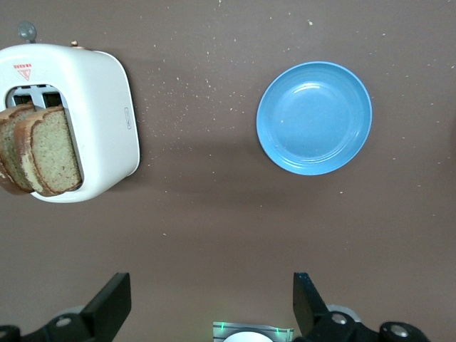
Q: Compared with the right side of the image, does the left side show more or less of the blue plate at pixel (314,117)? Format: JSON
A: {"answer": "less"}
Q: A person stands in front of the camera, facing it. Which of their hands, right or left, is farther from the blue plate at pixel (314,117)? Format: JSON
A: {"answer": "right"}
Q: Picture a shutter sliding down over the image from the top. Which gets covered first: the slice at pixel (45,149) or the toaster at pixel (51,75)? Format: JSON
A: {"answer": "the toaster"}
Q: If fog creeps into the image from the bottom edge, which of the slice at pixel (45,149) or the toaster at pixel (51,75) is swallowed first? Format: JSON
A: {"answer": "the slice"}
